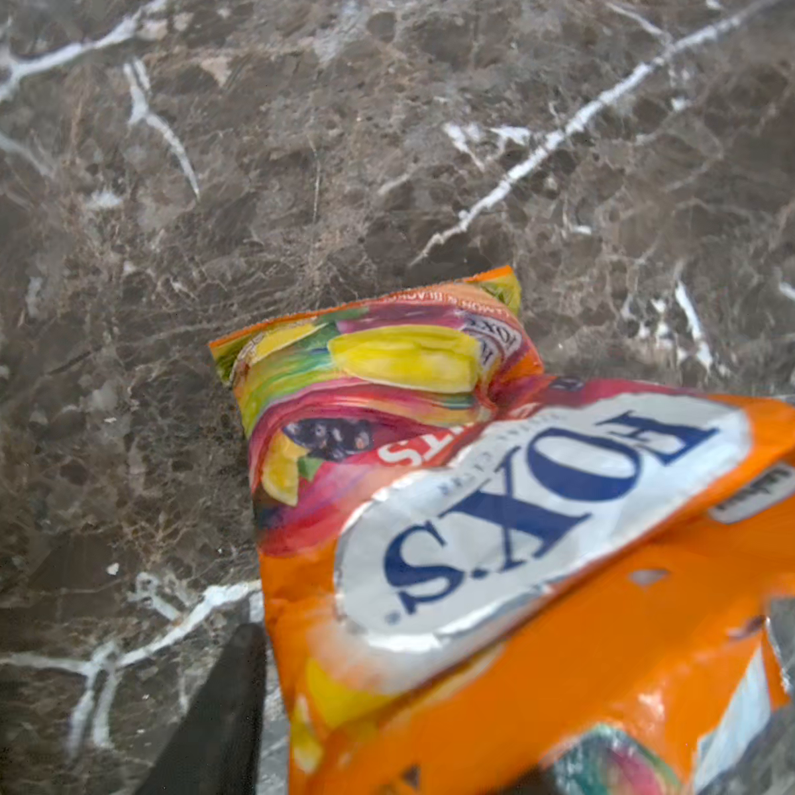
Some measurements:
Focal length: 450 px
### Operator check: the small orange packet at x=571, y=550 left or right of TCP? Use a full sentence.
For alignment with the small orange packet at x=571, y=550, the direction of travel is right.

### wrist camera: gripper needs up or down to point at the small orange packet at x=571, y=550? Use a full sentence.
Judging by the wrist camera, the tool tip reaches alignment with the small orange packet at x=571, y=550 by moving up.

